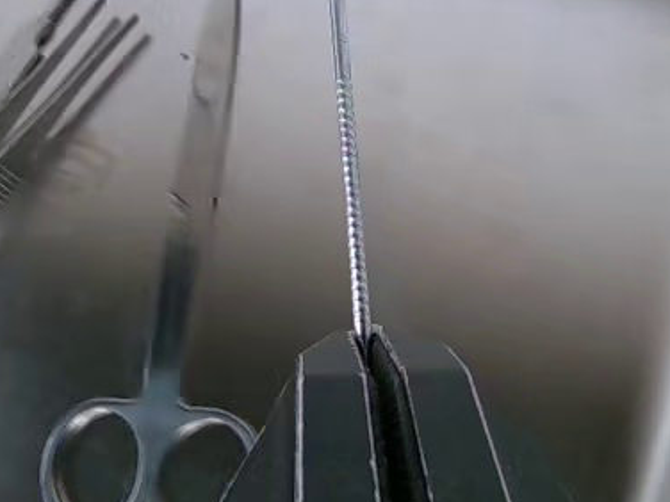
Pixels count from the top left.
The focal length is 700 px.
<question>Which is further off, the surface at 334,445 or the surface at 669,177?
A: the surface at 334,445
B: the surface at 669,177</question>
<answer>B: the surface at 669,177</answer>
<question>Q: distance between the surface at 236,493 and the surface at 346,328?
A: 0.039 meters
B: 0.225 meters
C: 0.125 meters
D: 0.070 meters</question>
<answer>D: 0.070 meters</answer>
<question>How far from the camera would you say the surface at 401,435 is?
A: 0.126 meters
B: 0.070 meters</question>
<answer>B: 0.070 meters</answer>
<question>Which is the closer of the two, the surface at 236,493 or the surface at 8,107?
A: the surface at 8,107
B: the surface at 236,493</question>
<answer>B: the surface at 236,493</answer>
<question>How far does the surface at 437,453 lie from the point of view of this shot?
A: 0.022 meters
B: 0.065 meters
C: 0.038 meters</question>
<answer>B: 0.065 meters</answer>
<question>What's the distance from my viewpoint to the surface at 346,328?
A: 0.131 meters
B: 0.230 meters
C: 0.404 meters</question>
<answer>A: 0.131 meters</answer>
